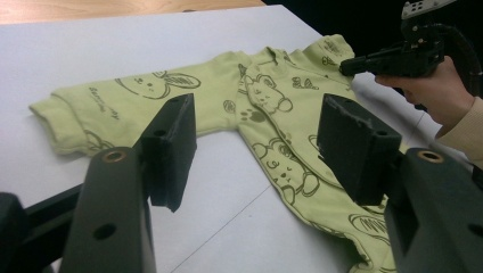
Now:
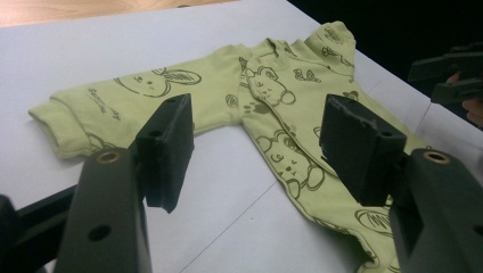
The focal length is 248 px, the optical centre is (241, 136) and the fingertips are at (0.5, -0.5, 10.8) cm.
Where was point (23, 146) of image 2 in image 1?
[22, 140]
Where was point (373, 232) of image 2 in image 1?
[366, 236]
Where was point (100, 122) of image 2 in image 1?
[99, 120]
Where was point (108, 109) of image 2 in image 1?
[108, 109]
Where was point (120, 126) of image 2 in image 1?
[118, 126]
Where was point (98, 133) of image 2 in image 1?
[96, 131]
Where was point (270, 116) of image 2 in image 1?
[266, 124]
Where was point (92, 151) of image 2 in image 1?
[90, 149]
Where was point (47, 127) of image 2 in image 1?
[46, 123]
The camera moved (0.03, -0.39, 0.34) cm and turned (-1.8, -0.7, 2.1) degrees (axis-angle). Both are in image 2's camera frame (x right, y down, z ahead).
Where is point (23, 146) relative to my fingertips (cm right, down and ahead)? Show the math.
Match in image 1: (22, 140)
Lens distortion: small
With the camera's turn undone = (22, 140) rotated by (1.8, 0.7, -2.1) degrees = (28, 140)
Parallax in y = 140 - 146 = -6 px, too small to triangulate
Depth by eye ~ 18.4 cm
Right of the camera ~ -16.4 cm
Down from the camera ~ 0.7 cm
Offset = (right, down, depth) - fingertips = (-16.4, 0.7, 18.4) - (0.5, -0.5, 10.8) = (-16.9, 1.2, 7.6) cm
Would closing now pinch that exact spot? no
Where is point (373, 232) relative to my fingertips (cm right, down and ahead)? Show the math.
Match in image 1: (366, 236)
Lens distortion: small
With the camera's turn undone = (366, 236) rotated by (1.8, 0.7, -2.1) degrees = (372, 223)
Parallax in y = 223 - 232 = -9 px, too small to triangulate
Depth by eye ~ 20.2 cm
Right of the camera = (x - centre x) * depth / focal length = (373 - 241) * 20.2 / 248 = 10.8 cm
Down from the camera = (y - centre y) * depth / focal length = (232 - 136) * 20.2 / 248 = 7.8 cm
Offset = (right, down, depth) - fingertips = (10.8, 7.8, 20.2) - (0.5, -0.5, 10.8) = (10.3, 8.3, 9.4) cm
Would closing now pinch that exact spot? no
